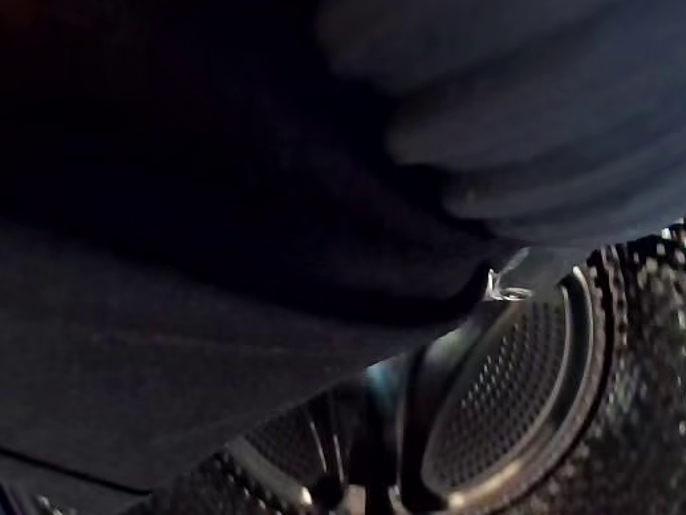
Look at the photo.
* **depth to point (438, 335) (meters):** 0.073
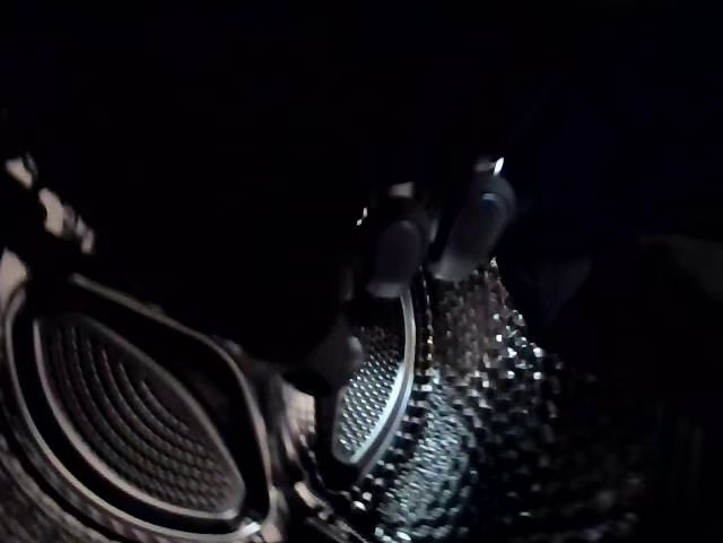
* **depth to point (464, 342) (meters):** 0.486
